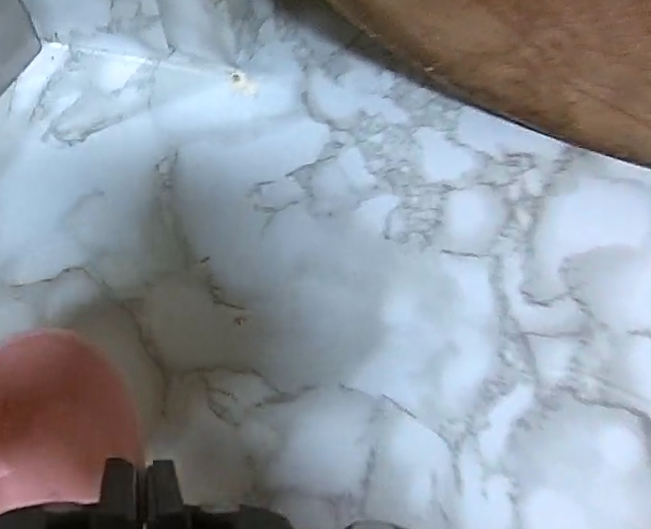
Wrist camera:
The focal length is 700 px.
Question: Identify the one closer to the camera: the spot at <78, 278> or the spot at <499, 488>.
A: the spot at <499, 488>
B: the spot at <78, 278>
Answer: A: the spot at <499, 488>

Question: What distance separates the spot at <350, 183> from the camera?
A: 75 cm
B: 48 cm
C: 31 cm
Answer: C: 31 cm

Question: From the spot at <350, 183>, how far is the spot at <179, 113>?
A: 9 cm
B: 42 cm
C: 19 cm
D: 4 cm
Answer: A: 9 cm

Question: Which one's nearer, the spot at <530, 15> or the spot at <179, 113>?
A: the spot at <179, 113>
B: the spot at <530, 15>
Answer: B: the spot at <530, 15>

Question: Can you tell how far the spot at <441, 333> is from the camera?
A: 27 cm
B: 52 cm
Answer: A: 27 cm

